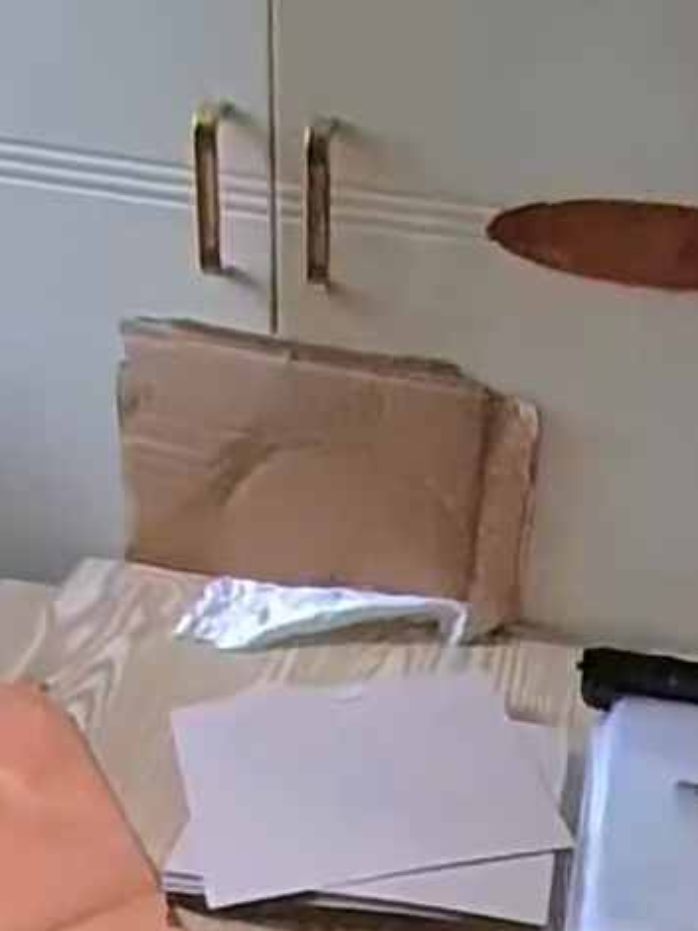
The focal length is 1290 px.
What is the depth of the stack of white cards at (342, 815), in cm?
71.8
